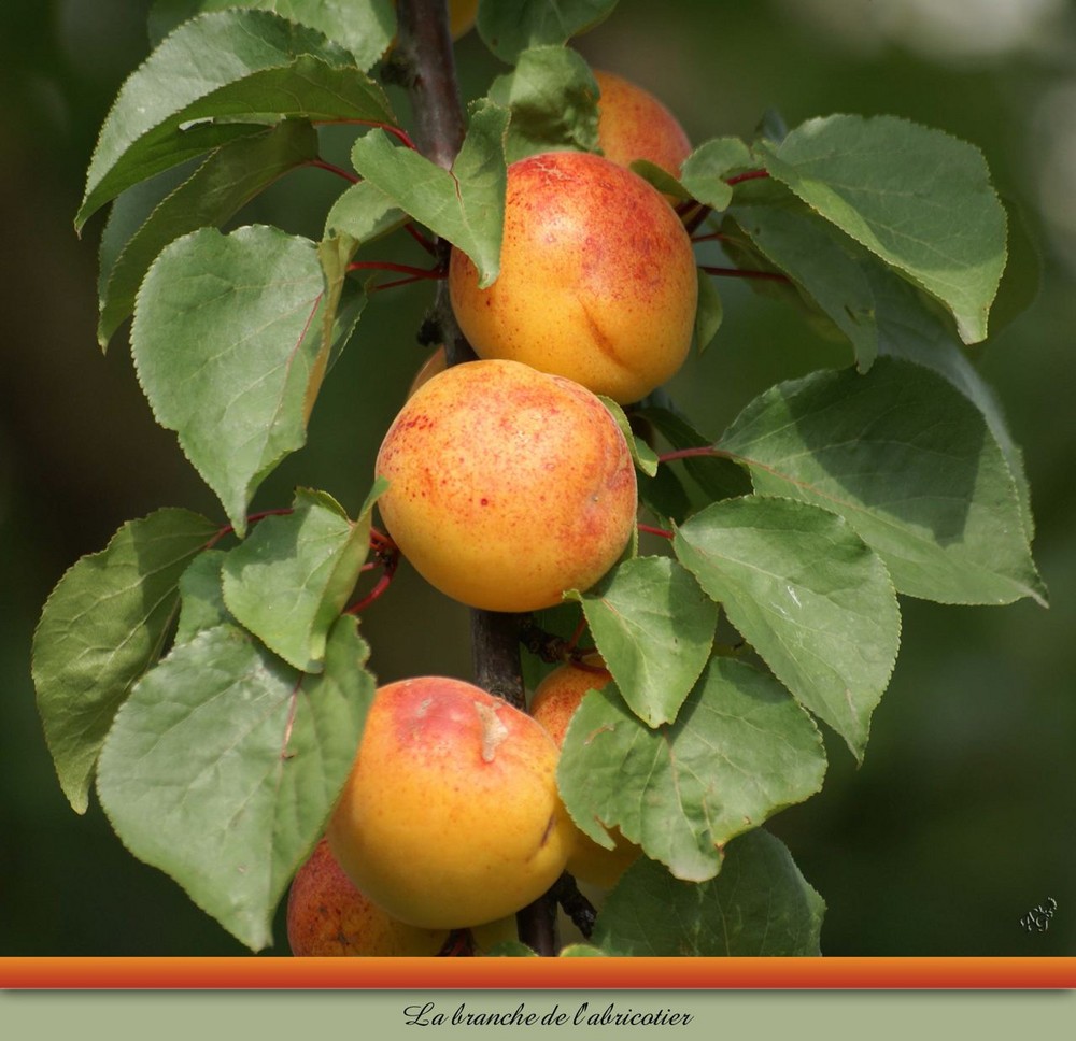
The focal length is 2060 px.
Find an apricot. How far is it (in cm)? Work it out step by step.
Pixel: (506, 486)
Endpoints: (394, 422), (622, 551)
Size in the image = √((622 − 394)² + (551 − 422)²) = 262 px
True size ≈ 4.9 cm
Depth = focal length × true size ÷ size in the image = 2060 × 4.9 ÷ 262 = 38.5 cm
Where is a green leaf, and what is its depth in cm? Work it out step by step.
Pixel: (234, 767)
Endpoints: (179, 883), (343, 618)
Size in the image = √((343 − 179)² + (883 − 618)²) = 312 px
True size ≈ 5.6 cm
Depth = focal length × true size ÷ size in the image = 2060 × 5.6 ÷ 312 = 37.0 cm
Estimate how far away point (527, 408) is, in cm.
38.7
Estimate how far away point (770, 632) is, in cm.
39.0
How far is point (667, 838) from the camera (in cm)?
38.5
